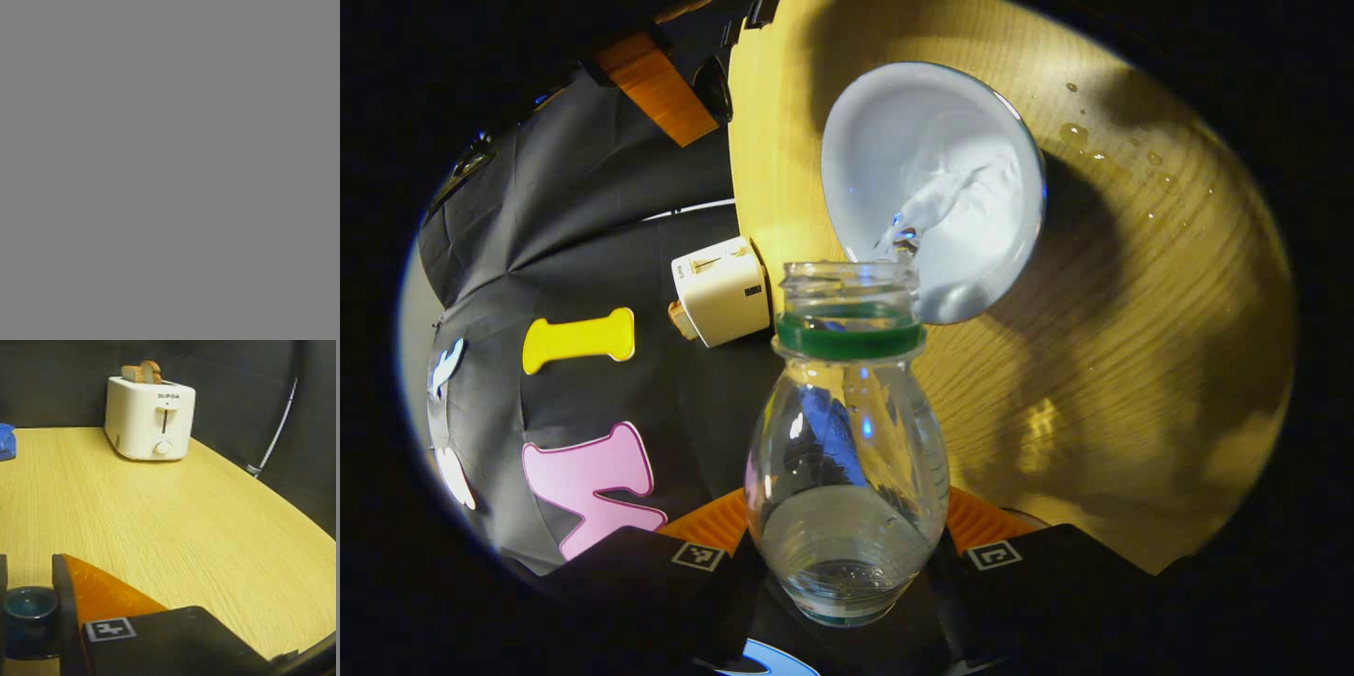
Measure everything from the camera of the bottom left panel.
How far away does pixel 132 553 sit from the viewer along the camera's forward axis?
0.976ft

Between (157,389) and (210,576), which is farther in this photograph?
(157,389)

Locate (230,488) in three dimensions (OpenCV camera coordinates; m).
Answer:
(0.110, -0.033, 0.486)

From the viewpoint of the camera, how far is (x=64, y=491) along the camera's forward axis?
1.243 feet

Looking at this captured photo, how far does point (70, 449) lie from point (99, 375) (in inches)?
8.41

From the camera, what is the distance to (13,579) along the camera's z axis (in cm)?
22.4

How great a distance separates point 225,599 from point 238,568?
53 millimetres

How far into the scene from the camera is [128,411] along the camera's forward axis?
0.457 m

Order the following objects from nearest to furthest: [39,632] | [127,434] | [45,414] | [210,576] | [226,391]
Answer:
[39,632] < [210,576] < [127,434] < [45,414] < [226,391]

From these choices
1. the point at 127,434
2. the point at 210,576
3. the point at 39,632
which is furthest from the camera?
the point at 127,434

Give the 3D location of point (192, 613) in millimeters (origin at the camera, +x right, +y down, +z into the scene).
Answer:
(13, 41, 95)

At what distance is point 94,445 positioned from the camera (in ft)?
1.826

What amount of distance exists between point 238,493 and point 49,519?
30.7cm

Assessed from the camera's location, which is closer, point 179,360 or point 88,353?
point 88,353

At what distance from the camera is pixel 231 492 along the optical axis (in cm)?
47.2

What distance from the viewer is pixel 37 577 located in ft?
0.771

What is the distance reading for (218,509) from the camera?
41.5 centimetres

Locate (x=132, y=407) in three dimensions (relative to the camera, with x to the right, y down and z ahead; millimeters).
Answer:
(-52, -188, 449)

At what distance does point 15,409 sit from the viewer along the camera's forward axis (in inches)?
20.64

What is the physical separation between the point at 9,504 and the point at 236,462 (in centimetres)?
74.1

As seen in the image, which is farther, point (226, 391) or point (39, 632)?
point (226, 391)

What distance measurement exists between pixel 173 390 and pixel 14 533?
0.350 metres

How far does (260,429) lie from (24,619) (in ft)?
2.977
